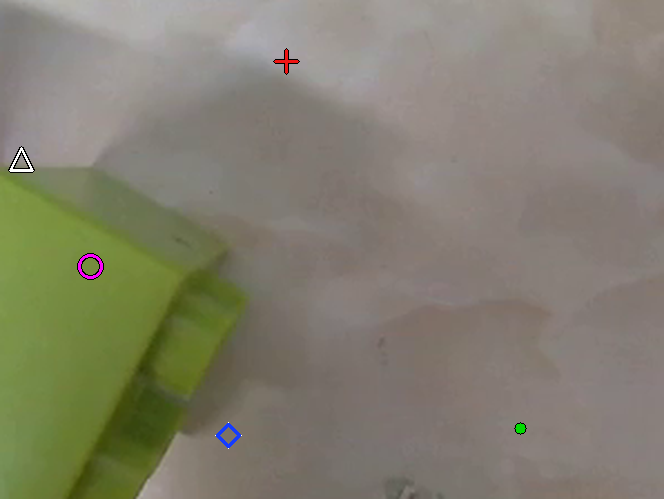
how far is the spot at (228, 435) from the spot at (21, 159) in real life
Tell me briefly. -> Close to 1.7 inches.
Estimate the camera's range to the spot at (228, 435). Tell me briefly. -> Somewhere near 4.4 inches.
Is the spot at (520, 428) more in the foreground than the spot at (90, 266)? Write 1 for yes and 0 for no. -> 0
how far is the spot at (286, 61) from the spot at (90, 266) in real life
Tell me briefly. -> About 1.5 inches apart.
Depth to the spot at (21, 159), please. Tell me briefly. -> Depth: 4.3 inches.
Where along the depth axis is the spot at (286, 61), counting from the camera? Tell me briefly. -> The spot at (286, 61) sits about 4.2 inches away.
